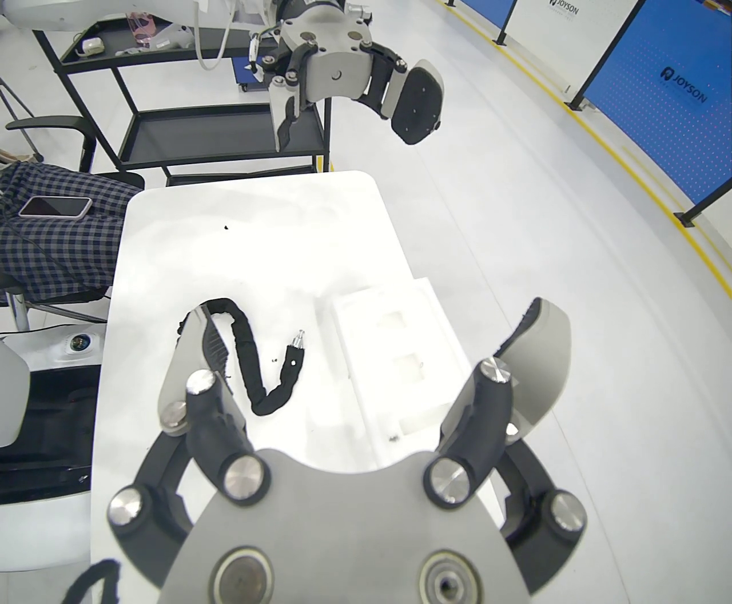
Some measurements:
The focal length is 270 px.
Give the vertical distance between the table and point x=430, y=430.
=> Point x=430, y=430 is 3.0 cm above the table.
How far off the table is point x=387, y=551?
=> Point x=387, y=551 is 43.3 cm above the table.
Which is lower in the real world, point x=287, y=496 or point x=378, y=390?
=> Of point x=287, y=496 and point x=378, y=390, point x=378, y=390 is lower.
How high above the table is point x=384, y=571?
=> Relative to the table, the height of point x=384, y=571 is 43.4 cm.
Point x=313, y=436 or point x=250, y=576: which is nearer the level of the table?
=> Of point x=313, y=436 and point x=250, y=576, point x=313, y=436 is lower.
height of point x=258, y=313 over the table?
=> Relative to the table, the height of point x=258, y=313 is 0.0 cm.
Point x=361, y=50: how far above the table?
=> Point x=361, y=50 is 40.4 cm above the table.
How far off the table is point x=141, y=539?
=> Relative to the table, the height of point x=141, y=539 is 41.8 cm.
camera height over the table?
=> The camera is 49.6 cm above the table.
